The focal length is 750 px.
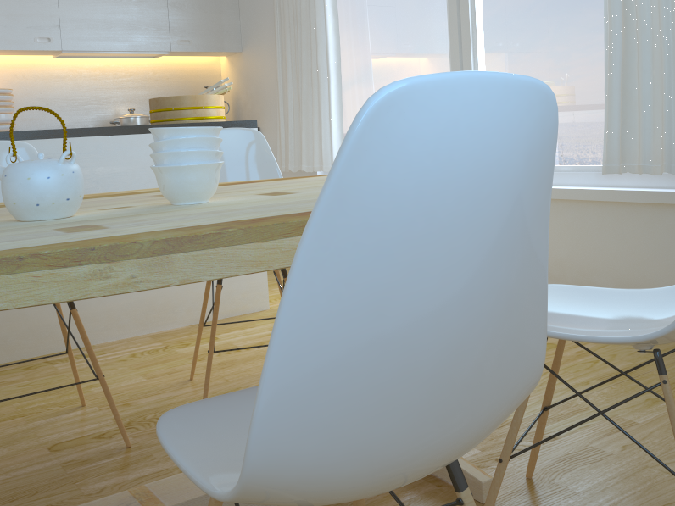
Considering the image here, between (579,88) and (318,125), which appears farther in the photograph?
(318,125)

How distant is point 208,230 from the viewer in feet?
3.43

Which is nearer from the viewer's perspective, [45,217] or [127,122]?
[45,217]

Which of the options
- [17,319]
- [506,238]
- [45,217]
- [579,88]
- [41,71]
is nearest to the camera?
[506,238]

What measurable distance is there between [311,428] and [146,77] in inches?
213

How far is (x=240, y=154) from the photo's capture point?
2736 mm

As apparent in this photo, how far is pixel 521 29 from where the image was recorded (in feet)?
12.0

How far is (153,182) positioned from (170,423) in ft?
8.16

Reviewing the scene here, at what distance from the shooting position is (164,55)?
18.1 feet

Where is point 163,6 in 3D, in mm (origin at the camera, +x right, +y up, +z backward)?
(-1285, 1817, -5349)

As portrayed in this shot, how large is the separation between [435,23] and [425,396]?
3.64 meters

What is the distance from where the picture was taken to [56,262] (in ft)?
3.05

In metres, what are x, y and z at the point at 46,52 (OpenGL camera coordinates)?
(-2.03, 1.39, -5.03)

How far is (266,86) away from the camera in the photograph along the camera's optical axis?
5525mm

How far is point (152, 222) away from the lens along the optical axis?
120 centimetres

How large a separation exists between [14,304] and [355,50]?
4.09 meters

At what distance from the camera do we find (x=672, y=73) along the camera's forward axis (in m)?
2.85

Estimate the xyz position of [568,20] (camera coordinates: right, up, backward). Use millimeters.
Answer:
(1064, 1069, -3422)

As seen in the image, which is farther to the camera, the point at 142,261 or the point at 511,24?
the point at 511,24

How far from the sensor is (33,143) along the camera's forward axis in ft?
10.0

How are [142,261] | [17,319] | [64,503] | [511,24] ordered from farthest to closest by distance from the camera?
1. [511,24]
2. [17,319]
3. [64,503]
4. [142,261]

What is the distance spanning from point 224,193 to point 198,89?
4469 mm

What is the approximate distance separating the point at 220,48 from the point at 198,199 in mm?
4443
